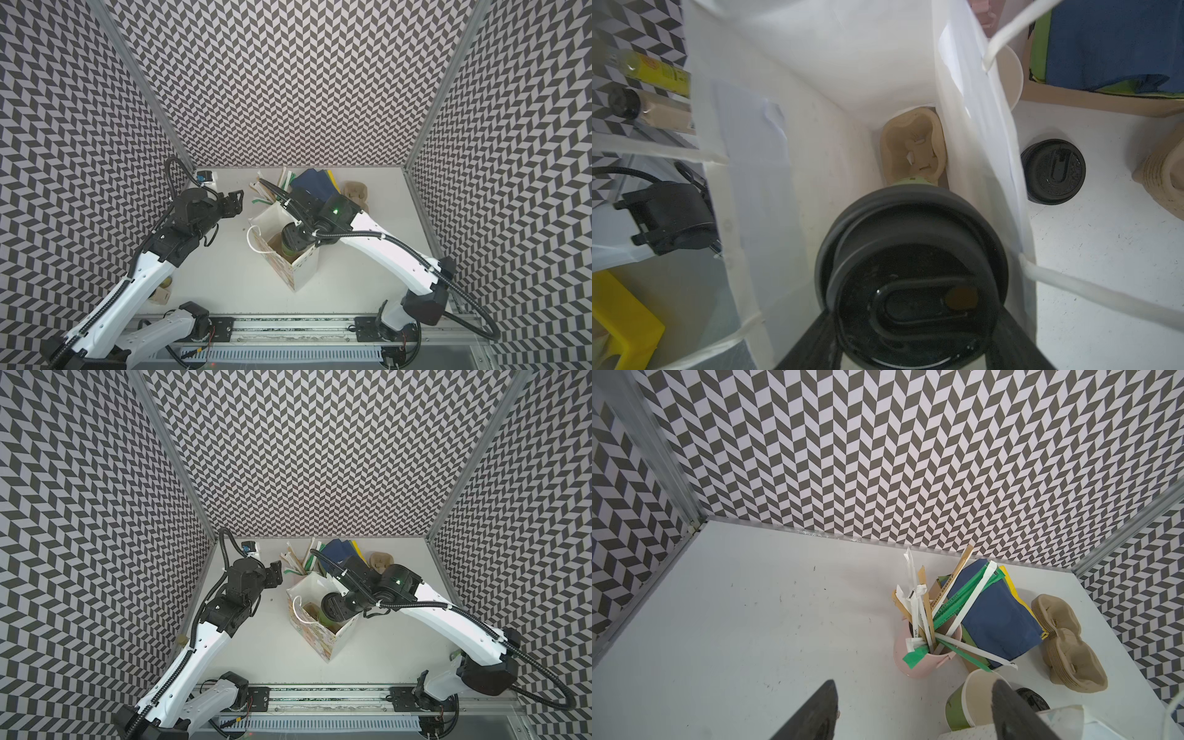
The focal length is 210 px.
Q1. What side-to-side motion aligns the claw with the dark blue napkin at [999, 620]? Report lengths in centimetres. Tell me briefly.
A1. For the dark blue napkin at [999, 620]: 19.4 centimeters right.

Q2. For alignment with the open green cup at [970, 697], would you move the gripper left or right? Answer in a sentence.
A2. I'm going with right.

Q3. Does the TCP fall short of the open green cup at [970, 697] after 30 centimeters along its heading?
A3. No

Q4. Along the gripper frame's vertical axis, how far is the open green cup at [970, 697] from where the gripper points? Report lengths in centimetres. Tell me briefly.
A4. Target offset 23.0 centimeters down.

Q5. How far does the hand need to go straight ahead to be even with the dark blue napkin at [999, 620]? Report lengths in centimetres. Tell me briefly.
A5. Something like 27.8 centimeters.

